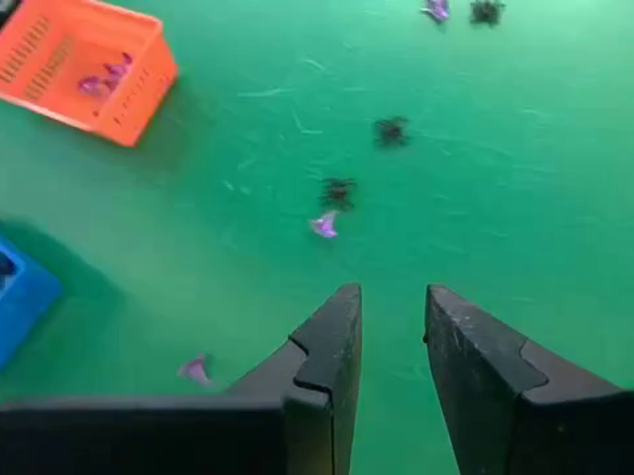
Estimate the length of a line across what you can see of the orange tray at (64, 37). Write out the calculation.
True size ≈ 15.3 cm
Edges: (1, 29), (165, 92)
Size in pixels = √((165 − 1)² + (92 − 29)²) = 176 px
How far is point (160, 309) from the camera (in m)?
0.345
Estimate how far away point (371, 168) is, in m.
0.354
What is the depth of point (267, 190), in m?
0.363
